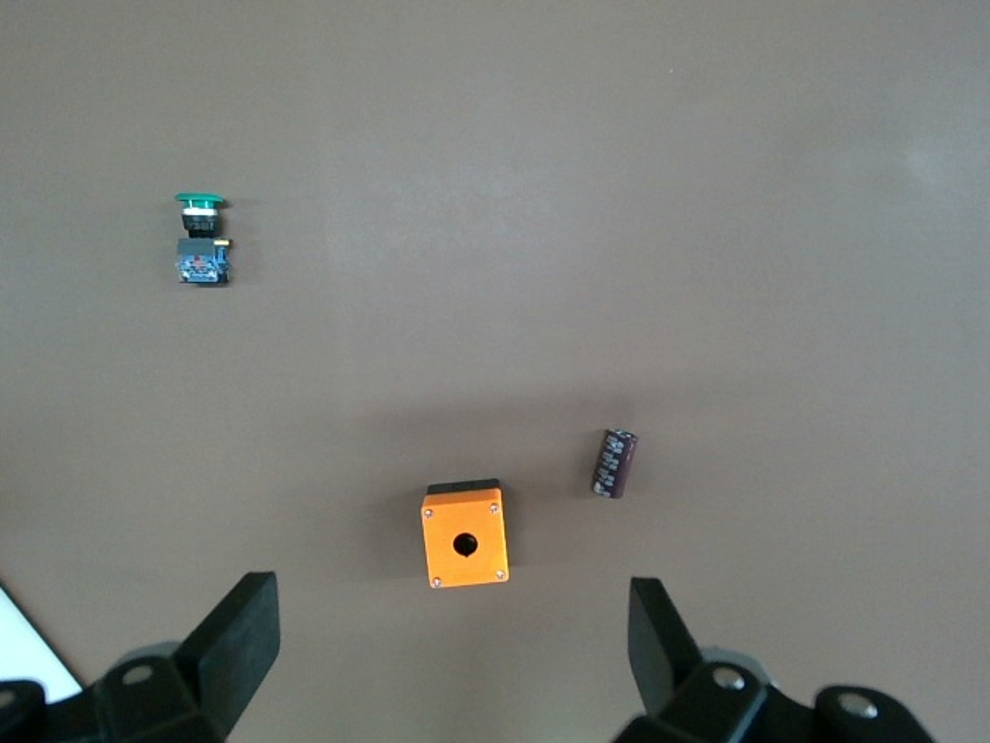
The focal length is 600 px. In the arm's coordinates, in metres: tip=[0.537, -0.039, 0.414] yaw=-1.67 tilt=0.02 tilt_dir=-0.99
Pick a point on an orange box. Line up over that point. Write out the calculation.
Orange box: at (464, 537)
Where the gripper would land: (477, 390)
Gap right in the image ~ -0.013 m
Gap up in the image ~ -0.130 m
Image right, in the arm's axes = (cos(yaw), sin(yaw)) = (cos(-1.67), sin(-1.67)) = (-0.099, -0.995)
Image up, in the arm's axes = (-sin(yaw), cos(yaw)) = (0.995, -0.099)
Move = gap right * image right + gap up * image up = -0.013 * (-0.099, -0.995) + (-0.130) * (0.995, -0.099) = (-0.128, 0.026) m
New position = tip + move = (0.537, -0.039) + (-0.128, 0.026) = (0.409, -0.013) m
Length of the move = sqrt((-0.128)**2 + 0.026**2) = 0.131 m
Lined up before the move (within 0.02 m)? 0.131 >= 0.02, so no
